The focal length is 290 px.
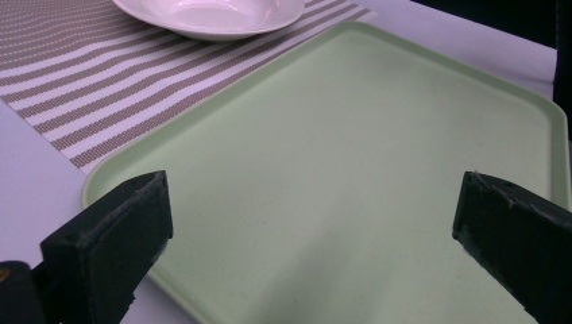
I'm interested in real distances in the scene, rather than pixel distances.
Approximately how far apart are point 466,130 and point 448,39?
0.21 meters

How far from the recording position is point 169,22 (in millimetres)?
321

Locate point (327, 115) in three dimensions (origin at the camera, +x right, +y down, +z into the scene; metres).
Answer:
(0.036, -0.041, 0.260)

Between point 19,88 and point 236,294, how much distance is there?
24.0 centimetres

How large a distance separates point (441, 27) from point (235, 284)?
0.48 meters

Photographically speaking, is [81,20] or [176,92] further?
[81,20]

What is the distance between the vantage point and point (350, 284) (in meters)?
0.16

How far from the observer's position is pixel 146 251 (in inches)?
2.90

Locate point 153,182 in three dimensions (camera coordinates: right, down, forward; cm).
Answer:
(-3.5, 0.5, 7.7)

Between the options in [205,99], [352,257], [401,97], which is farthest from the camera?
[401,97]

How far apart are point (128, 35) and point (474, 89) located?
15.03 inches

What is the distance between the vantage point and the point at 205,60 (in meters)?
0.30

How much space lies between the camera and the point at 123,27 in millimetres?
315

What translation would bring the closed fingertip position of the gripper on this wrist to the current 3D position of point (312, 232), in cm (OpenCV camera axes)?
(0.7, 3.6, 6.8)

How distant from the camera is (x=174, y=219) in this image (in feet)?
0.57

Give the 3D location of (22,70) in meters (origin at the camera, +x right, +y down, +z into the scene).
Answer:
(-0.223, -0.077, 0.245)

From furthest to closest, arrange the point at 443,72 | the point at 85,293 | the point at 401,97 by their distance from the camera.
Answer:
the point at 443,72, the point at 401,97, the point at 85,293

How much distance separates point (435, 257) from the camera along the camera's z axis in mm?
182

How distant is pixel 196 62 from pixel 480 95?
0.31 m

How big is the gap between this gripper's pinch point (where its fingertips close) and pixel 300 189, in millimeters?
89

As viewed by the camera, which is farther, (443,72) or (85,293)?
(443,72)

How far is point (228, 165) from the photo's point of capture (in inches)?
8.12

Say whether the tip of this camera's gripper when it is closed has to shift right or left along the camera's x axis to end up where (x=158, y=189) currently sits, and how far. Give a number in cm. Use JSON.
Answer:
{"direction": "left", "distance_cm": 4.4}

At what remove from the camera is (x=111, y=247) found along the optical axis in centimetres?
6.0

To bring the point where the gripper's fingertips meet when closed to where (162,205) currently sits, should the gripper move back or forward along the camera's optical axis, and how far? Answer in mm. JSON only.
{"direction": "back", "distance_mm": 32}

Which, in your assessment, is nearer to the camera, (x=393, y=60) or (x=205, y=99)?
(x=205, y=99)
